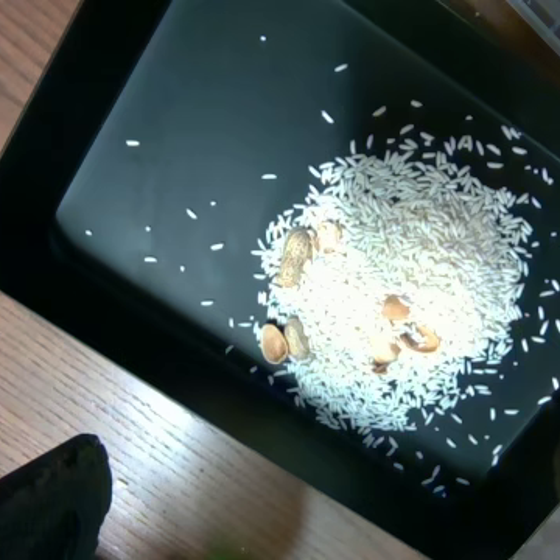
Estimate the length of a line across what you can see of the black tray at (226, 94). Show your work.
Actual span ≈ 18.8 cm
Edge pixels: (231, 433), (482, 38)
Span in the image = √((482 − 231)² + (433 − 38)²) = 468 px
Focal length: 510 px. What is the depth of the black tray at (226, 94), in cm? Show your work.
Distance = focal length × actual span / span in the image = 510 × 18.8 / 468 = 20.5 cm
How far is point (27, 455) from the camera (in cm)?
26.8
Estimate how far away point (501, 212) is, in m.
0.230
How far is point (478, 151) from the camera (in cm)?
22.5
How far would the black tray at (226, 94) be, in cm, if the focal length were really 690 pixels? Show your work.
Distance = focal length × actual span / span in the image = 690 × 18.8 / 468 = 27.7 cm
